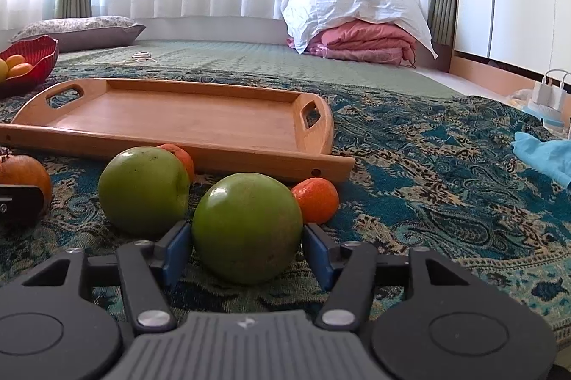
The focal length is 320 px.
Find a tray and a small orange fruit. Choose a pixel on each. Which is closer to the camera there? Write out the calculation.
Tray: at (231, 129), depth ≈ 35.7 cm
Small orange fruit: at (315, 196), depth ≈ 20.4 cm
Compare the depths: 20.4 < 35.7
Closer to the camera: small orange fruit
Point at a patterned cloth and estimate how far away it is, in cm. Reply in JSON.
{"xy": [438, 178], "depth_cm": 27.8}
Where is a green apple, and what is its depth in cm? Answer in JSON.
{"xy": [144, 186], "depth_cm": 17.2}
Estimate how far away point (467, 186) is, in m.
0.272
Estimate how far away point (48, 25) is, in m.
1.217
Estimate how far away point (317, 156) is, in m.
0.254
